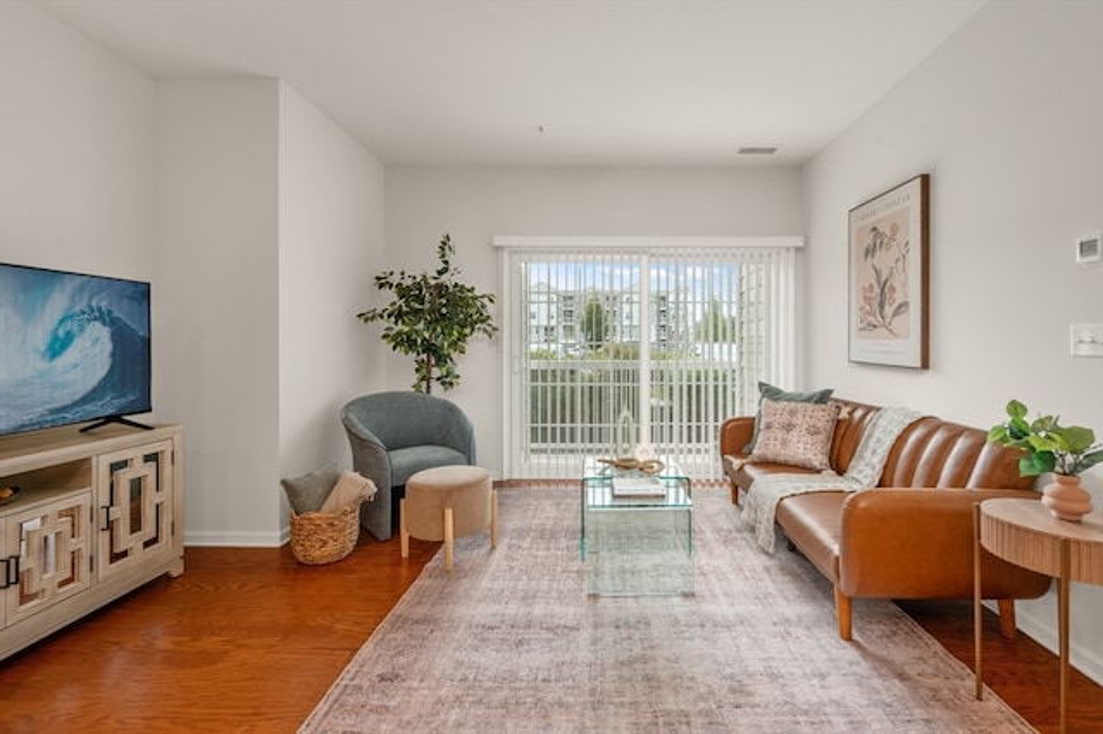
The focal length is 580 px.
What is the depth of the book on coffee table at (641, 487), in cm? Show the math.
Edge pixels: (612, 488), (665, 488)
Physical size ≈ 28.2 cm
Apparent size = 665 - 612 = 53 px
Depth = focal length · physical size / apparent size = 580 · 28.2 / 53 = 308.6 cm
